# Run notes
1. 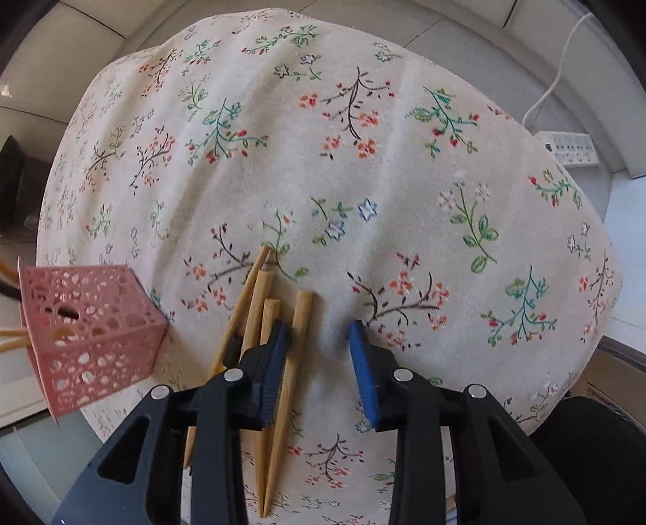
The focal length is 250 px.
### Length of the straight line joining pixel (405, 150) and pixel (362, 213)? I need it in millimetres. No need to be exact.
39

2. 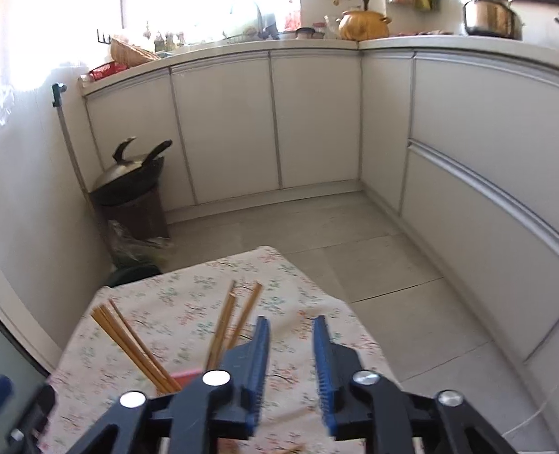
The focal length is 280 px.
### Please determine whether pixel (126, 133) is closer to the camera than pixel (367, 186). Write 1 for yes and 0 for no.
1

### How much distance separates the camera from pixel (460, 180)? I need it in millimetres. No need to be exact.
649

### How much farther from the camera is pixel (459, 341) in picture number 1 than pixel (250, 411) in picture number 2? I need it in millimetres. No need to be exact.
45

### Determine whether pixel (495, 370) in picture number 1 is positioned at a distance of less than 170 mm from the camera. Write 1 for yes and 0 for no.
1

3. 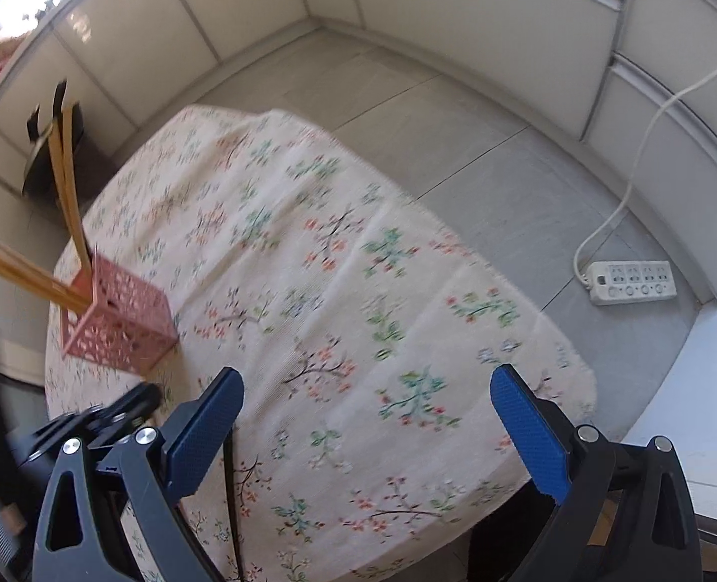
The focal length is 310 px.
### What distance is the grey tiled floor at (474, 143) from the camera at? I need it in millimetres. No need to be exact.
567

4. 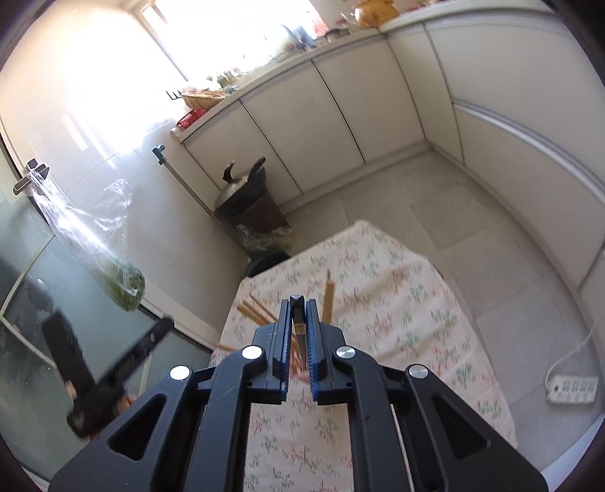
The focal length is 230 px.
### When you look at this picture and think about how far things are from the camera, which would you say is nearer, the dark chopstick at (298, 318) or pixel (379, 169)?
dark chopstick at (298, 318)

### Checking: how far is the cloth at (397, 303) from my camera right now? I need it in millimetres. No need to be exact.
432

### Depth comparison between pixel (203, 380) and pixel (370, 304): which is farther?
pixel (370, 304)

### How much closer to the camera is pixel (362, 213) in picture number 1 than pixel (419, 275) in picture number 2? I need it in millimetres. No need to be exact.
746

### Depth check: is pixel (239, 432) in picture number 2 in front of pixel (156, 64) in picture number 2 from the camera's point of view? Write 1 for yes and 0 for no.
1

